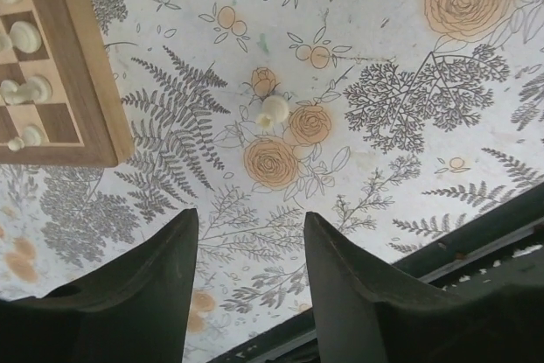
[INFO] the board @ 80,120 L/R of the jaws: left
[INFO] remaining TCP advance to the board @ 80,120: 11.8cm
